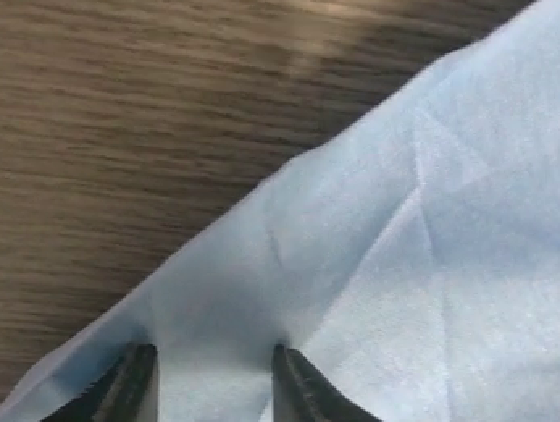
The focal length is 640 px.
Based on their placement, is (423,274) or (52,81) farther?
(423,274)

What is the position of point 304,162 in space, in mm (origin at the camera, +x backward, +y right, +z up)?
(-130, 5, 9)

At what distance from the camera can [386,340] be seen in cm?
15.0

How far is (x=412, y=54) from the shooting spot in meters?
0.12

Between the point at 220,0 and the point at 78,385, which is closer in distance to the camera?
the point at 220,0

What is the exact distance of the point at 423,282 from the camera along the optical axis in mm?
145

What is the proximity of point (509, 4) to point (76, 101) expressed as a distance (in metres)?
0.08

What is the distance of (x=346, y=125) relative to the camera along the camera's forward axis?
129 mm

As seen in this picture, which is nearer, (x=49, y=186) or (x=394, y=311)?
(x=49, y=186)

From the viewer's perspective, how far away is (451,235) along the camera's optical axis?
142 mm

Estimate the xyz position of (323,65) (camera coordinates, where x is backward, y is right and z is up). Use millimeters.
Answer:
(-122, 8, 27)

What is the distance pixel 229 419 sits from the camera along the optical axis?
0.15 meters

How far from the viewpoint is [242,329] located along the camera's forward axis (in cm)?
14.2

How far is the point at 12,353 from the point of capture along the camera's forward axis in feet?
0.46

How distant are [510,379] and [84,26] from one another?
0.13 meters

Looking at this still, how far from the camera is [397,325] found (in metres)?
0.15

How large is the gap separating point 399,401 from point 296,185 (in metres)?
0.07

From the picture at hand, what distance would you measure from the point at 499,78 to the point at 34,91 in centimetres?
8.8

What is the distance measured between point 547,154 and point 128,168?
0.09 m

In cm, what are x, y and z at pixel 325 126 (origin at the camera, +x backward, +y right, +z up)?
(-12.8, 0.9, 1.6)

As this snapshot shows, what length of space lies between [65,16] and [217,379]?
0.09 metres
